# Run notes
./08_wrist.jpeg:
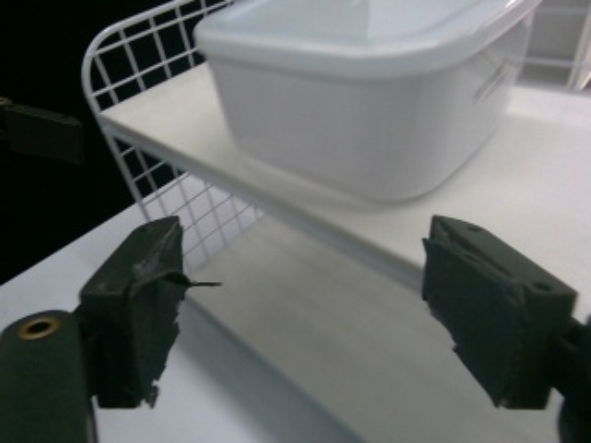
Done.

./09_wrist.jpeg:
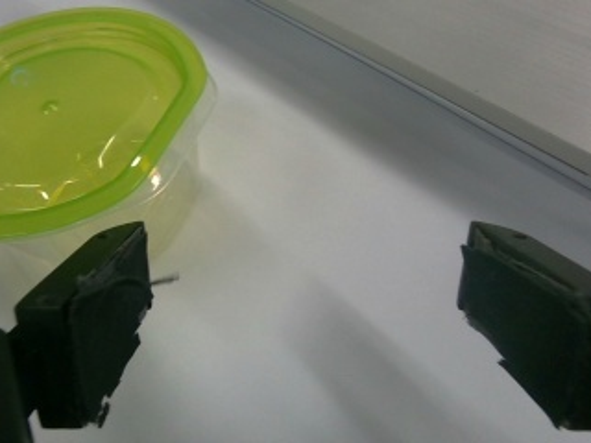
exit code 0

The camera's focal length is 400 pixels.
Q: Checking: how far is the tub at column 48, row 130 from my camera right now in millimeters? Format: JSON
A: {"value_mm": 134}
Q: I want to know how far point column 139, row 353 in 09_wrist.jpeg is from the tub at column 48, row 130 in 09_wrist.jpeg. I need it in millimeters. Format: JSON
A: {"value_mm": 87}
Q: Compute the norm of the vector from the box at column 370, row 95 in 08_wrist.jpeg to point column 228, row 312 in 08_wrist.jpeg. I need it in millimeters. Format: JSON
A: {"value_mm": 282}
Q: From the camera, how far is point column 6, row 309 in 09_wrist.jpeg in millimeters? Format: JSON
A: {"value_mm": 159}
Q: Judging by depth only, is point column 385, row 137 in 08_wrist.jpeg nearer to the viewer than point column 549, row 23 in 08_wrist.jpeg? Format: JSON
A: {"value": true}
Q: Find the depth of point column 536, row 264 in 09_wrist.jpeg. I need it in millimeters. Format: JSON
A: {"value_mm": 77}
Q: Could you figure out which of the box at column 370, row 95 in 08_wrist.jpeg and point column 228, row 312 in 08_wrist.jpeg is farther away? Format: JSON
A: {"value": "point column 228, row 312 in 08_wrist.jpeg"}
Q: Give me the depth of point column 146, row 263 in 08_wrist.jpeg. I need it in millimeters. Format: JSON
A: {"value_mm": 77}
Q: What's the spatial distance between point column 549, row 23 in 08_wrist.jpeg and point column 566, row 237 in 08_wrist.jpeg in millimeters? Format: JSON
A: {"value_mm": 1602}
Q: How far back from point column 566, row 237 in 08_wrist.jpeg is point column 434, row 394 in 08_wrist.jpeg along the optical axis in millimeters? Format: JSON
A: {"value_mm": 148}
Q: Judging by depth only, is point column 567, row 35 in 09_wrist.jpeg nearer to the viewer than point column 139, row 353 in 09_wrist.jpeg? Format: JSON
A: {"value": false}
